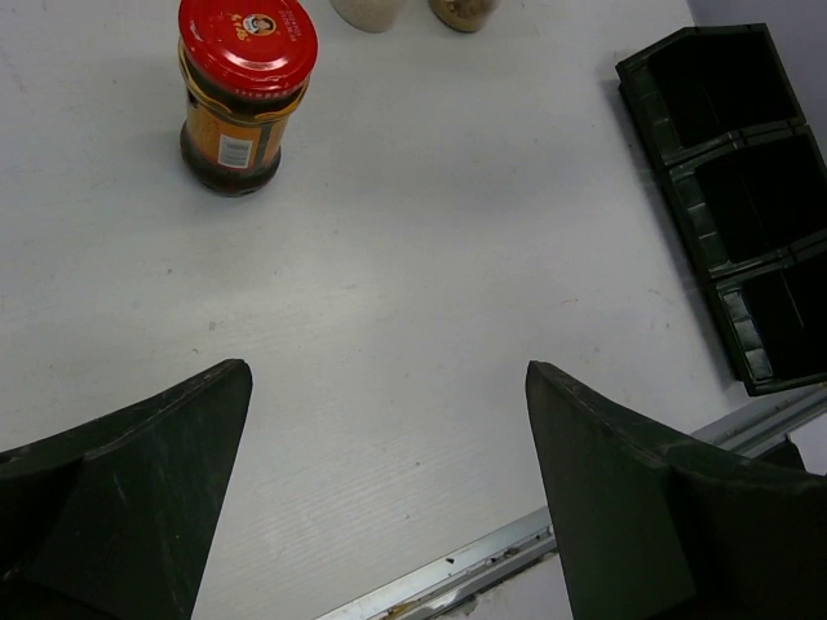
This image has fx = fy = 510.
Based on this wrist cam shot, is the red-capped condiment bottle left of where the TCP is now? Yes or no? Yes.
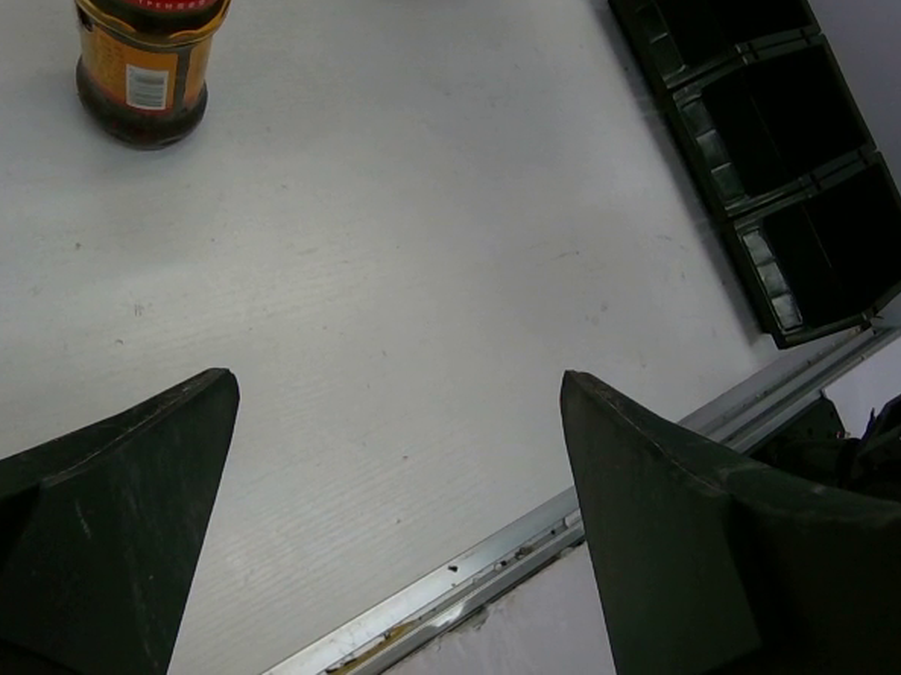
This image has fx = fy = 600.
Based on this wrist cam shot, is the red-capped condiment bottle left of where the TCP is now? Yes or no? Yes.
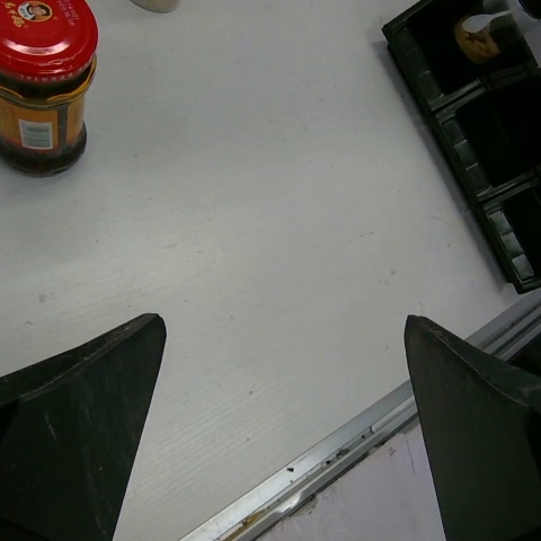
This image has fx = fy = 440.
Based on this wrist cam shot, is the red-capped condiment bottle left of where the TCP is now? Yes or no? Yes.
